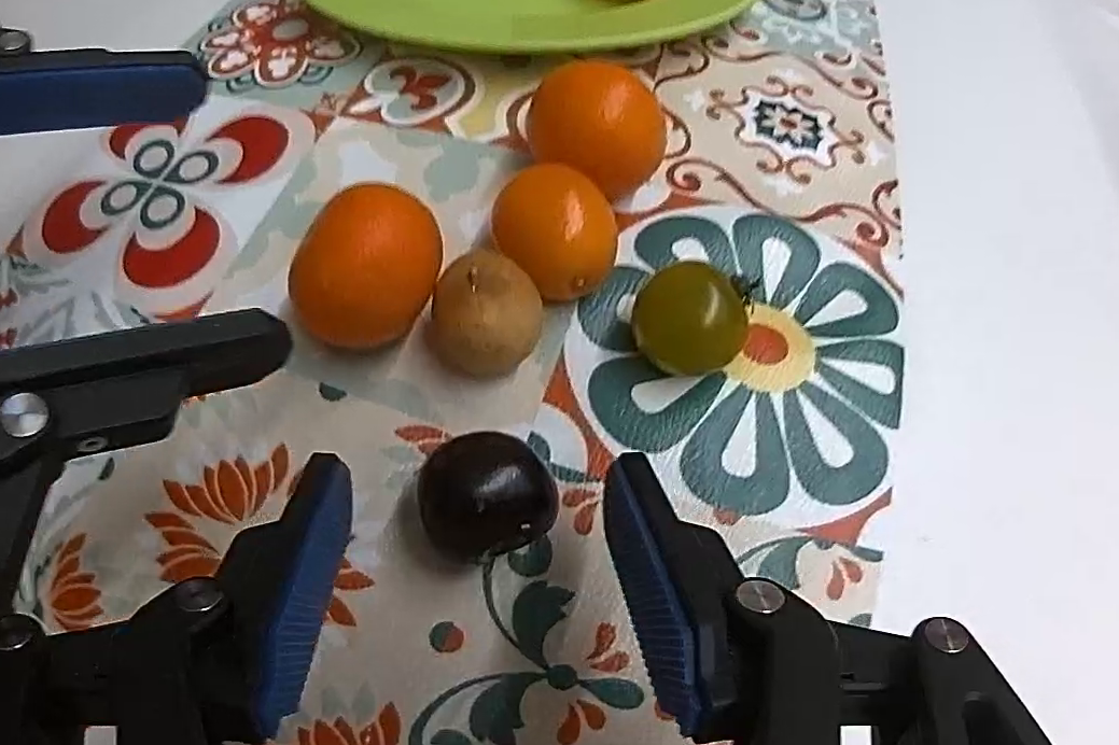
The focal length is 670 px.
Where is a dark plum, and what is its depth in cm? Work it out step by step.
Location: (487, 493)
Endpoints: (419, 516), (549, 472)
Span in the image = √((549 − 419)² + (516 − 472)²) = 137 px
Real span ≈ 2.7 cm
Distance from the camera = focal length × real span ÷ span in the image = 670 × 2.7 ÷ 137 = 13.2 cm
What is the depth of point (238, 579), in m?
0.083
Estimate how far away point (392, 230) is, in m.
0.145
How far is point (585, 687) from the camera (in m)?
0.120
